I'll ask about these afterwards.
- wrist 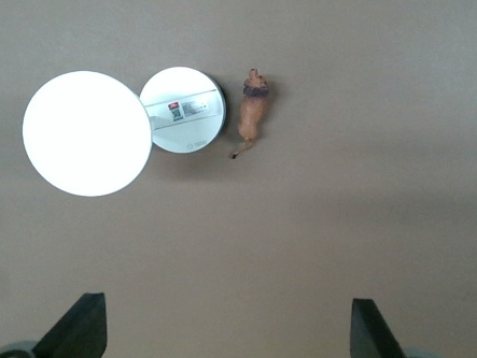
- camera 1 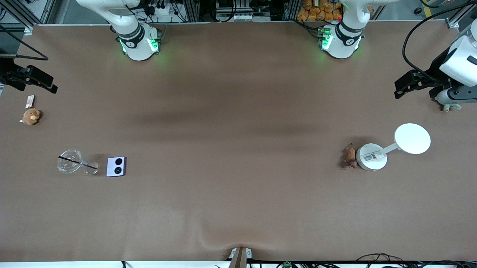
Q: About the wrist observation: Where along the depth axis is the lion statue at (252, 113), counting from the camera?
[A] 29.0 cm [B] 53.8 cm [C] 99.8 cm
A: B
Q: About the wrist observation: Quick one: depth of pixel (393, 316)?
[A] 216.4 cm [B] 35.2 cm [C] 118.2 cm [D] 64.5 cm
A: D
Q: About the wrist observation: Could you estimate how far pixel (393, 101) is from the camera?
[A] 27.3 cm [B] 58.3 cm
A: B
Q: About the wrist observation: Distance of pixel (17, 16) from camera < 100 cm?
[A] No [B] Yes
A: B
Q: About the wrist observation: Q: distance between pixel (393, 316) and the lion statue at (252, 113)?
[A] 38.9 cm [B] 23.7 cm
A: A
